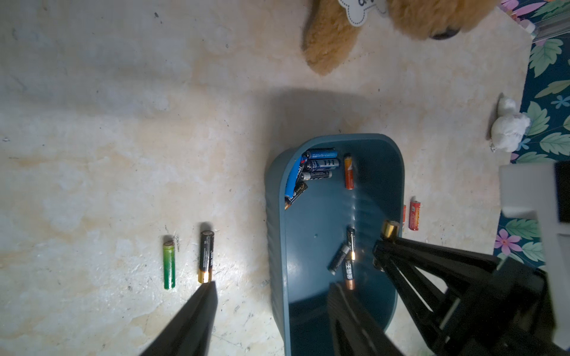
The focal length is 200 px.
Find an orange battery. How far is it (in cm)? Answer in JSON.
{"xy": [349, 172], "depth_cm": 27.0}
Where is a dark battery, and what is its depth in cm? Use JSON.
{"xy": [343, 251], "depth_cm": 28.7}
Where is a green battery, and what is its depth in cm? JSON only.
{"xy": [169, 245], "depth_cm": 19.1}
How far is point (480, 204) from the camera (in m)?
0.465
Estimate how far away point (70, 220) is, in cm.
16.5
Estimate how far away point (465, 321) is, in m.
0.115
